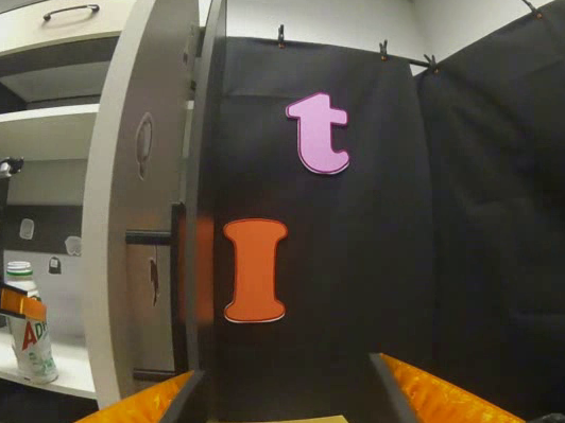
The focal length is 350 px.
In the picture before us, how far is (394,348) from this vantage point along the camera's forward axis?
962 mm

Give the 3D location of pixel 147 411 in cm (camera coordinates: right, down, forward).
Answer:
(-5.0, 8.3, 9.7)

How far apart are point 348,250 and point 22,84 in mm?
1035

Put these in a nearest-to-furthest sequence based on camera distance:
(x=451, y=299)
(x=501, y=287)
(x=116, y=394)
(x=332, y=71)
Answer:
1. (x=116, y=394)
2. (x=501, y=287)
3. (x=451, y=299)
4. (x=332, y=71)

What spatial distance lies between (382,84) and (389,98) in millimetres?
70

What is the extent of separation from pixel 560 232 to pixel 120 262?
39.02 inches

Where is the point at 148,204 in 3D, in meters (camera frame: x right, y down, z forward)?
(-0.110, -0.008, 0.264)

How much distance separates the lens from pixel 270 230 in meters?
0.957

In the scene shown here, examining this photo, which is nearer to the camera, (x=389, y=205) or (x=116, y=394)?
(x=116, y=394)

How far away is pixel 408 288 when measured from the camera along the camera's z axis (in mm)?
1009

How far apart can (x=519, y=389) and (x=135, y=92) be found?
1.140 meters

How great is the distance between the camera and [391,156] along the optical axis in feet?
3.563

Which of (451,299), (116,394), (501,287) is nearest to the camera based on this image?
(116,394)

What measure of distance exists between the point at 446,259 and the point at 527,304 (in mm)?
346

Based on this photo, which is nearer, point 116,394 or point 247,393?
point 116,394

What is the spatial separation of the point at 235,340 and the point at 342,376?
0.358m

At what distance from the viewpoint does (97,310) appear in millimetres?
158

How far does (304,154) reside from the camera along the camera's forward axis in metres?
1.022

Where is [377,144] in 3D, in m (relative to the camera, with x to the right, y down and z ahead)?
(0.318, -0.255, 1.085)

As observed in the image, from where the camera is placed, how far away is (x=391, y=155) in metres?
1.087

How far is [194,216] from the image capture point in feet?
1.378

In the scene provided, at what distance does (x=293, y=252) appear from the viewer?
96.3 centimetres
